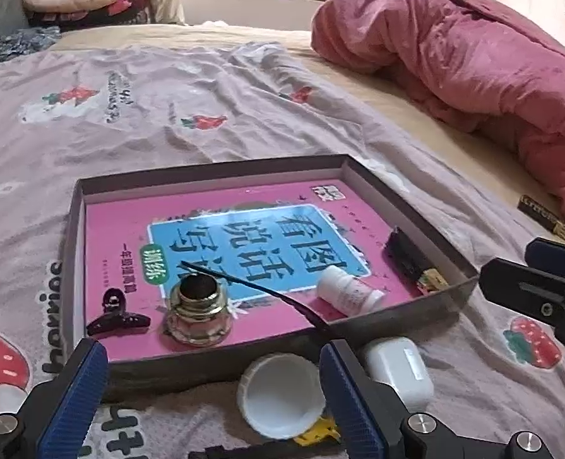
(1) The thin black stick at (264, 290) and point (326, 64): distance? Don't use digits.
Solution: One thousand eight millimetres.
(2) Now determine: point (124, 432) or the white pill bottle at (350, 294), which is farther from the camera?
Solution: The white pill bottle at (350, 294).
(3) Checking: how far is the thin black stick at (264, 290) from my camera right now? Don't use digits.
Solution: Two hundred ninety millimetres.
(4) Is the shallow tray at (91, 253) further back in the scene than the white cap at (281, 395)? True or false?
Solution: True.
